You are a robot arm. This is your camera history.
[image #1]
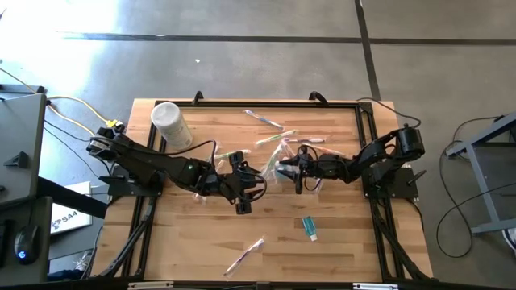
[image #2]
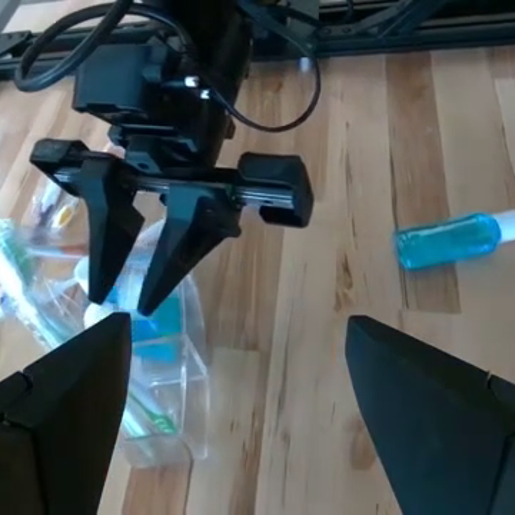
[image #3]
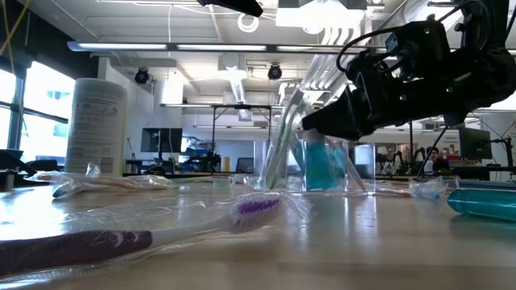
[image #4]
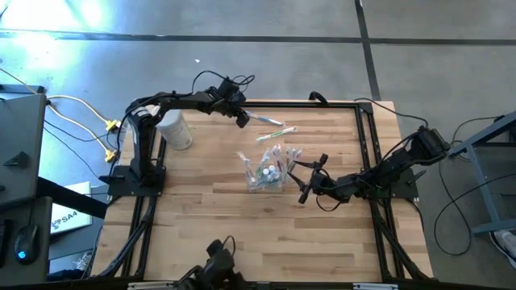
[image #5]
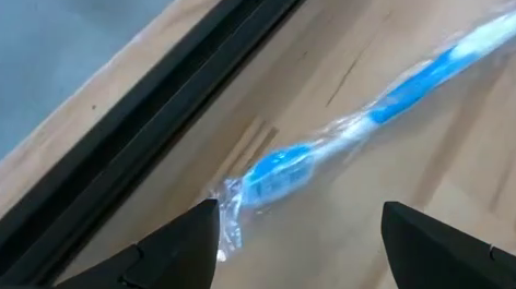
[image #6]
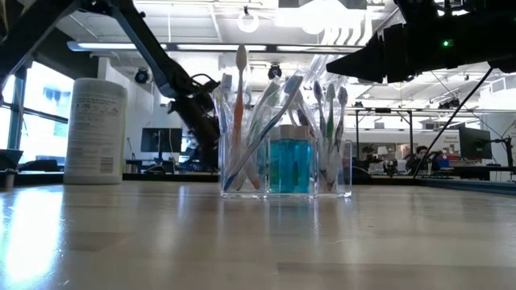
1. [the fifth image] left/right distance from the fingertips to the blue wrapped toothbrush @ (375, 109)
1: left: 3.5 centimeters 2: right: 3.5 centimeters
2
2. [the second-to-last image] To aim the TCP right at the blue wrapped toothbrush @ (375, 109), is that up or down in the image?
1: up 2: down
1
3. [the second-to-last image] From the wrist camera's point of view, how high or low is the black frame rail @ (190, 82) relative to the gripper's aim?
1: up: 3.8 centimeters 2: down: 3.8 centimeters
1
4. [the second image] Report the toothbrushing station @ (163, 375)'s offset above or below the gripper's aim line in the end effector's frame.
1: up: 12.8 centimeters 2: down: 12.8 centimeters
2
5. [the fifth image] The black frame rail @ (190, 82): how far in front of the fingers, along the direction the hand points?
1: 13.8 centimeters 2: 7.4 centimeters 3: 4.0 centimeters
3
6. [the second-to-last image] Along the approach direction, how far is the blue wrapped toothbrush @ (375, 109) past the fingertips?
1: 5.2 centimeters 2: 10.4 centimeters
1
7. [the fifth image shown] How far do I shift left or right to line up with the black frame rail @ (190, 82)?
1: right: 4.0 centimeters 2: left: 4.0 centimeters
2
